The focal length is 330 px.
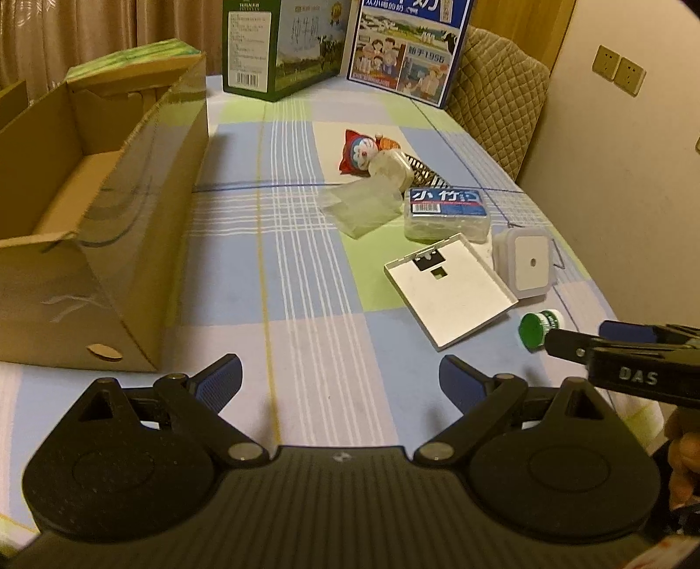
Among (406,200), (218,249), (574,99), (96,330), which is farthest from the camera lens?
(574,99)

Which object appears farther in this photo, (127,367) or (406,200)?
(406,200)

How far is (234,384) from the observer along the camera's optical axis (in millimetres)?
128

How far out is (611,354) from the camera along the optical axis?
0.409 feet

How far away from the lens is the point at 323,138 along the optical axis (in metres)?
0.434

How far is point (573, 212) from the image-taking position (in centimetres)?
76.6

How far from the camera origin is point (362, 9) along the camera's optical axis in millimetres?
504

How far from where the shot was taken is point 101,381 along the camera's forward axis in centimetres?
7.7

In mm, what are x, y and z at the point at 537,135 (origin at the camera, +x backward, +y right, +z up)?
(-844, 627, 461)

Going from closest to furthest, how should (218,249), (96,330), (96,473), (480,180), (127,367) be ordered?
(96,473) < (96,330) < (127,367) < (218,249) < (480,180)

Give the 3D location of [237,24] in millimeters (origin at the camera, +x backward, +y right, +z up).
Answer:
(-407, -178, 431)

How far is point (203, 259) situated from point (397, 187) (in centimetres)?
21.0

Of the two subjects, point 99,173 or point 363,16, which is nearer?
point 99,173

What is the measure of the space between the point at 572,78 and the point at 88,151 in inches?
45.68

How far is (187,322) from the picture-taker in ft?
0.737

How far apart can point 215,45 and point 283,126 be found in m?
1.169

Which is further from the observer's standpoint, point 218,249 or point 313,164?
point 313,164

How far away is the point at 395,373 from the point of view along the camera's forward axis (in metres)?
0.224

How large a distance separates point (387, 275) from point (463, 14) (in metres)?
0.551

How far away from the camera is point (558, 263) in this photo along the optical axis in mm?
336

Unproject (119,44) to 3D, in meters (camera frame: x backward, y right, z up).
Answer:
(-0.922, -1.011, 1.063)

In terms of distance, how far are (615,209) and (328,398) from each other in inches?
34.55

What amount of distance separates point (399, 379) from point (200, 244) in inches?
8.12
